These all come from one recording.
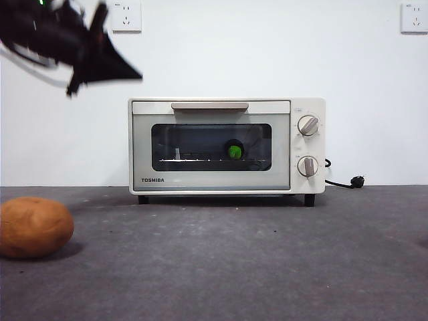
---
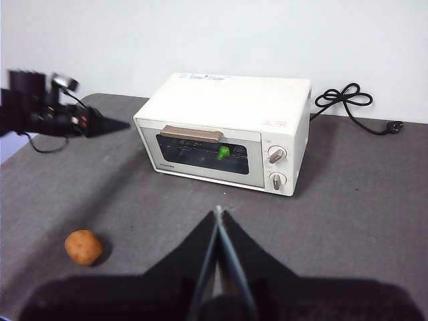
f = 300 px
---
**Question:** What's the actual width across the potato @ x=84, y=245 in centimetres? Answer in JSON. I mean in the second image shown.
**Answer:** {"answer_cm": 8.0}

